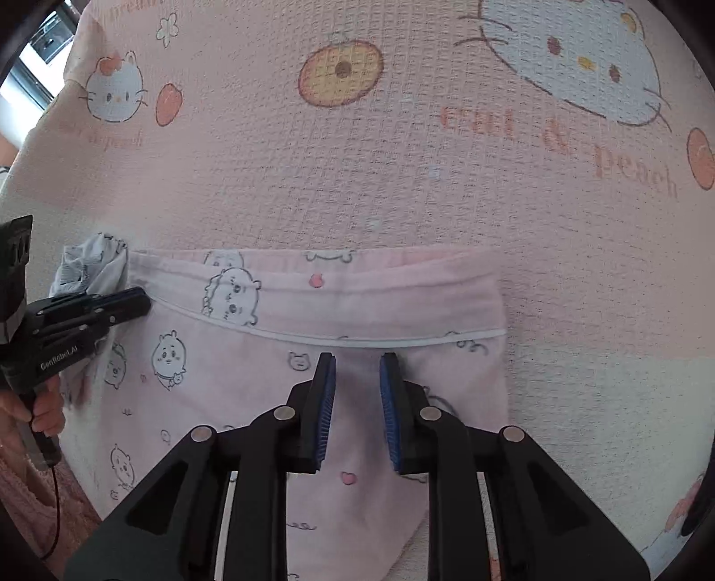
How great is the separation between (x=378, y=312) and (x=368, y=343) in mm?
15

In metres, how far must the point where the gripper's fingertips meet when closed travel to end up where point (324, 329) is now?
0.03

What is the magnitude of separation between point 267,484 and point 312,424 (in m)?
0.03

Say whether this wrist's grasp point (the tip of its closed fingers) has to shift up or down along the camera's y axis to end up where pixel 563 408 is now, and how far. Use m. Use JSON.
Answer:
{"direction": "down", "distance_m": 0.025}

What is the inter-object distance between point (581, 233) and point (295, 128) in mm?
204

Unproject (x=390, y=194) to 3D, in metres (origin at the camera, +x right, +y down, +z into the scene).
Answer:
(0.020, -0.059, 0.151)

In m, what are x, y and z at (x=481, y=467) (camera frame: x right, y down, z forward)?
(0.037, 0.050, 0.062)

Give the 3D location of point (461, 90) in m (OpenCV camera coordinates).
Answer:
(0.071, -0.138, 0.137)

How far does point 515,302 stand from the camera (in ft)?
0.41

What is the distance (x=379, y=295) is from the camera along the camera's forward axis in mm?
125

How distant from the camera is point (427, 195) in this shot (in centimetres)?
14.5

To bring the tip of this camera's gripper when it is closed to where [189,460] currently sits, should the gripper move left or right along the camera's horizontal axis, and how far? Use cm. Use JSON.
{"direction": "left", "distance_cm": 4.6}

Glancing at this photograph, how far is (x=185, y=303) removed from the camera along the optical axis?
16.3 cm

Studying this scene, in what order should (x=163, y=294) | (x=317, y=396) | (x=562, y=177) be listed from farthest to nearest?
(x=163, y=294) → (x=562, y=177) → (x=317, y=396)

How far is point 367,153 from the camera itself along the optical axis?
0.16 metres

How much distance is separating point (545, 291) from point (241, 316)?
0.553ft

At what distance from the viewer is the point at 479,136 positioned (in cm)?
13.6

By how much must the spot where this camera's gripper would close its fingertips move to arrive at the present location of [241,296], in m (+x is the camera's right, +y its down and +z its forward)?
(-0.067, -0.036, 0.020)

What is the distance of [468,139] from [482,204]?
0.04 m

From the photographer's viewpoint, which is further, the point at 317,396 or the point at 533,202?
the point at 533,202

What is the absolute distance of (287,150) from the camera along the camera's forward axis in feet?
0.57

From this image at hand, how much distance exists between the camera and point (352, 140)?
16.0cm

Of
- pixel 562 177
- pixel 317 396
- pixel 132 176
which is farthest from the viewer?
pixel 132 176

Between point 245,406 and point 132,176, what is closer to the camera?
point 245,406

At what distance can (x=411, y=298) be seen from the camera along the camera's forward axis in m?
0.12

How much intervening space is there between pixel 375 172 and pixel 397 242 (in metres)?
0.05
